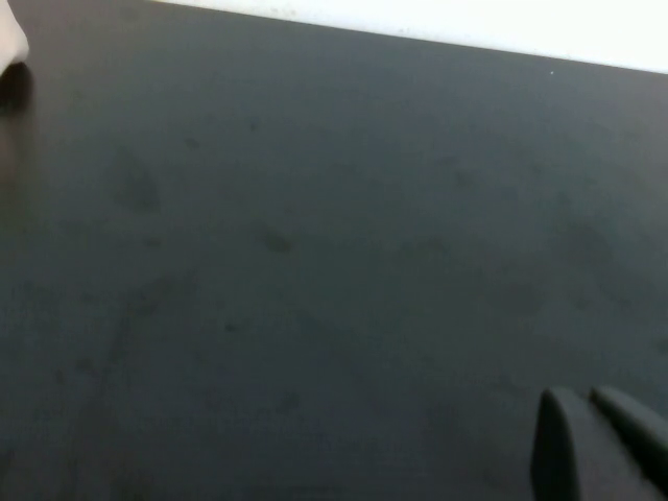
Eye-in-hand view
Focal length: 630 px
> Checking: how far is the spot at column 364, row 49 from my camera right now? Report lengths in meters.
0.528 m
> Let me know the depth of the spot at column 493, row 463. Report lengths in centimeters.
27.3 cm
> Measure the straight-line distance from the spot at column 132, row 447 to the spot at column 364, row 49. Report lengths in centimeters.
38.9 cm
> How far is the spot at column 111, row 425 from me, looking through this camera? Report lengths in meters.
0.254 m
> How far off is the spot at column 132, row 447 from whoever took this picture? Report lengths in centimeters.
24.9 cm
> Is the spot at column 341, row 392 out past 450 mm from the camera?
No
